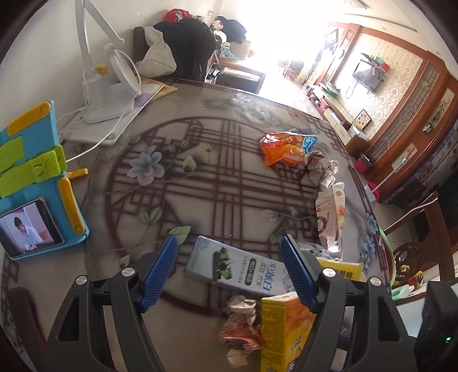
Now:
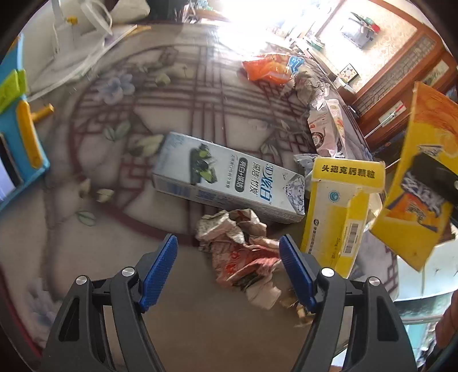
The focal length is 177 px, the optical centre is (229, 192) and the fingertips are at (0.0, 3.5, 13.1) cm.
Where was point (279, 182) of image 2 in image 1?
[279, 275]
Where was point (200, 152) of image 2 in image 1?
[221, 254]
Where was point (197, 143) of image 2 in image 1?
[219, 246]
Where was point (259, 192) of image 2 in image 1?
[263, 284]
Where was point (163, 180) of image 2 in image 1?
[193, 273]
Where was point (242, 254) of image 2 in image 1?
[245, 329]
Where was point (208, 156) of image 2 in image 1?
[227, 258]
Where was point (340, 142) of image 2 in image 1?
[338, 233]
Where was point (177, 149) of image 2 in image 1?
[203, 251]
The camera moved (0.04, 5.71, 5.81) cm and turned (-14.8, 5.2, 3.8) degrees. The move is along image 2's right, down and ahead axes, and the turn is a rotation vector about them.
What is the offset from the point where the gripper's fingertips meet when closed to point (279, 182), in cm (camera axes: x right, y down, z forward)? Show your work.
Same point in image 1: (279, 275)
Lens distortion: too large to triangulate
Estimated depth ≈ 17.1 cm
Right of the camera ≈ 5.1 cm
Down from the camera ≈ -1.1 cm
From the fingertips = (right, down, depth) − fingertips = (5.1, -1.1, 17.1) − (0.0, 3.5, 13.1) = (5.1, -4.6, 4.0) cm
Between the fingers? no
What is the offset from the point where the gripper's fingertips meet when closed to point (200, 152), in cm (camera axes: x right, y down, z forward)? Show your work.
Same point in image 1: (221, 254)
Lens distortion: too large to triangulate
Estimated depth ≈ 15.3 cm
Right of the camera = (x − centre x) × depth ÷ focal length = (200 − 229) × 15.3 ÷ 177 = -2.5 cm
Down from the camera = (y − centre y) × depth ÷ focal length = (152 − 192) × 15.3 ÷ 177 = -3.5 cm
From the fingertips = (right, down, depth) − fingertips = (-2.5, -3.5, 15.3) − (0.0, 3.5, 13.1) = (-2.5, -7.0, 2.2) cm
Between the fingers? no
